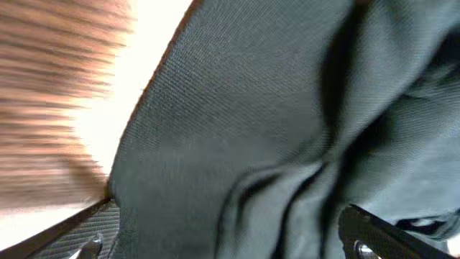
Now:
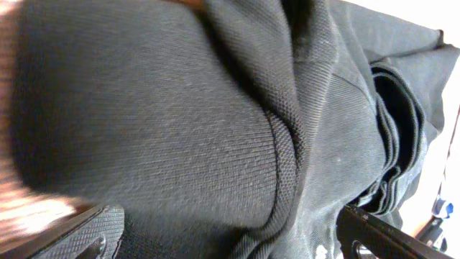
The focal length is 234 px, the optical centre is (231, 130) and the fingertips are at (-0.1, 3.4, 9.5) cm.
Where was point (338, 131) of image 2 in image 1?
[442, 159]
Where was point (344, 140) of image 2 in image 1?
[442, 168]
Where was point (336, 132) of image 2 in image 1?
[439, 159]
